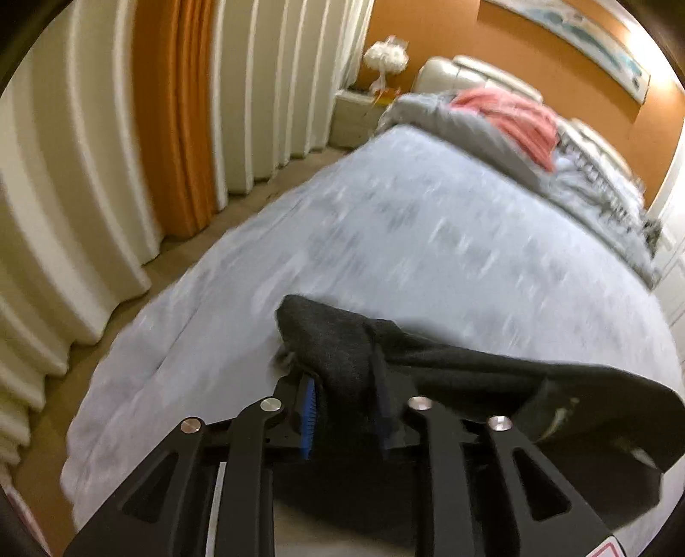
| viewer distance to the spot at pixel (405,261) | 358 millimeters. |
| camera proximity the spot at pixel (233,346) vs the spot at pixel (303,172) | The spot at pixel (233,346). |
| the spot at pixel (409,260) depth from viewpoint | 362 millimeters. |
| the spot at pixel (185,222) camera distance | 840 millimeters. |
